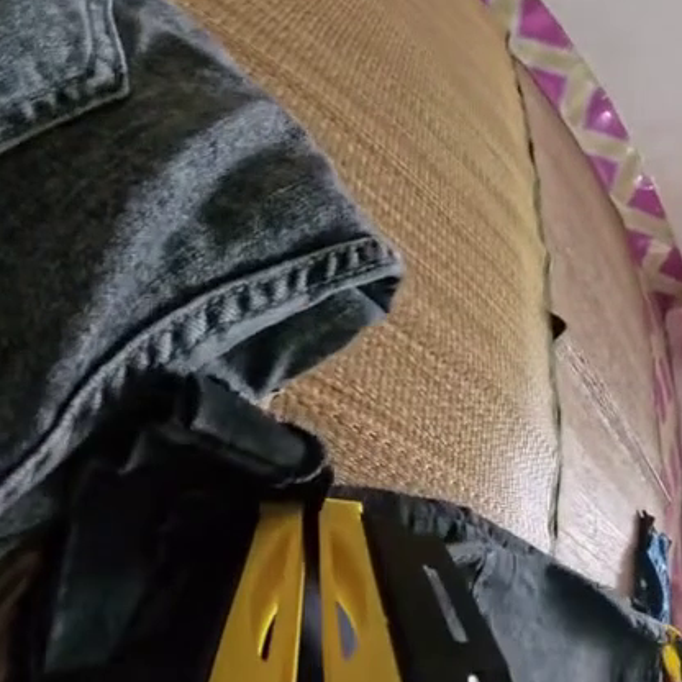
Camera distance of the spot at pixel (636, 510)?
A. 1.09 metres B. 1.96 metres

A. 1.09 metres

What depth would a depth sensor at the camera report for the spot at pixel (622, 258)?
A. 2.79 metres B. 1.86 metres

B. 1.86 metres

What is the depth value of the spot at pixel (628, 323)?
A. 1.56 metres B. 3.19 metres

A. 1.56 metres

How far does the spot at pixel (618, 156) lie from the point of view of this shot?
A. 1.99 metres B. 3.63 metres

A. 1.99 metres

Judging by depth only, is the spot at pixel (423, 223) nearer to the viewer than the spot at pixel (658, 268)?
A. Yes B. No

A. Yes

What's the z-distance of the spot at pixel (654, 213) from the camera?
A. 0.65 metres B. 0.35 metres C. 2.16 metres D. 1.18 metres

C. 2.16 metres

